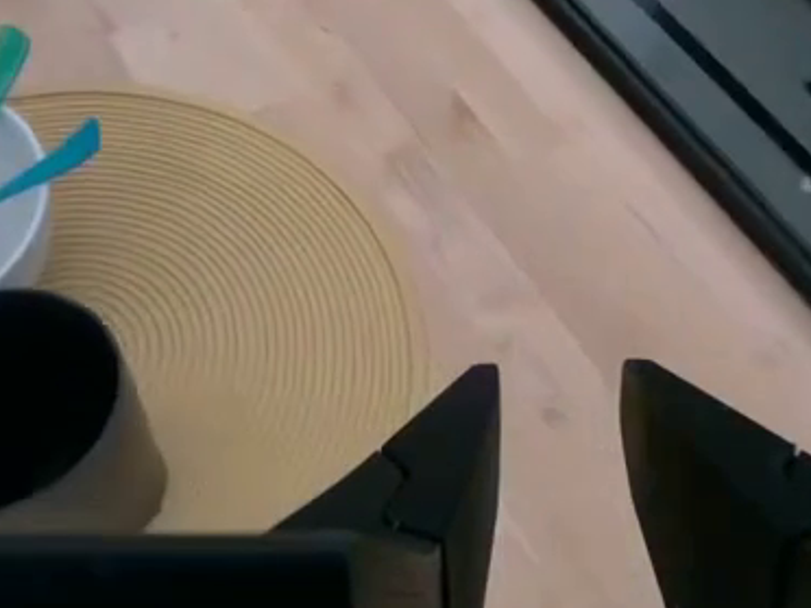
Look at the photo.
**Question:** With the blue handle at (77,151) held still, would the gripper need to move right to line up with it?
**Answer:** No

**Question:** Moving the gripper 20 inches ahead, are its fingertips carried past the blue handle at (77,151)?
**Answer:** Yes

